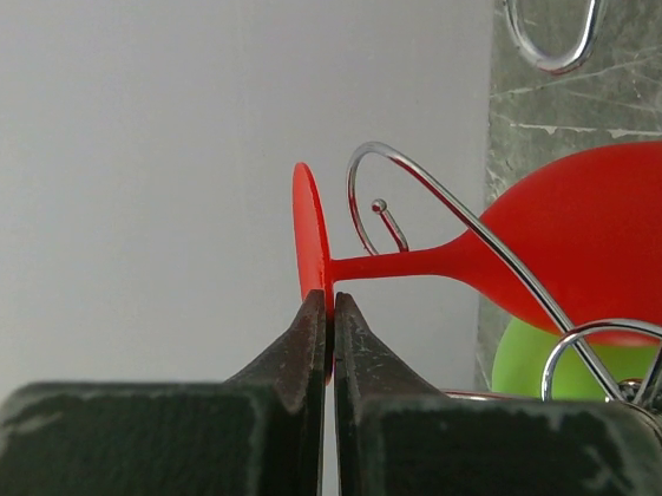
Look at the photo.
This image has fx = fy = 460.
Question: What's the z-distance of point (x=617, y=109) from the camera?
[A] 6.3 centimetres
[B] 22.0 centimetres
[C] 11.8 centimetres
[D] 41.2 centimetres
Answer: [D]

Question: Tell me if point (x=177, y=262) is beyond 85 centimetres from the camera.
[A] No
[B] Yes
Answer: [A]

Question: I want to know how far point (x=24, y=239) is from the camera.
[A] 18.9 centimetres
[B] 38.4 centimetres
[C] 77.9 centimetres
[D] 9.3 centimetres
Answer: [B]

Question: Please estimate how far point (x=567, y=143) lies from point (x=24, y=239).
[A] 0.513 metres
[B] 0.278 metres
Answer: [A]

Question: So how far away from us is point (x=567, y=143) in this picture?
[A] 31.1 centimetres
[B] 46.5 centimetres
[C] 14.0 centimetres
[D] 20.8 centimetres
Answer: [B]

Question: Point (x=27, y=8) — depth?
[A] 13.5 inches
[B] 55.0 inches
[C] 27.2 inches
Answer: [A]

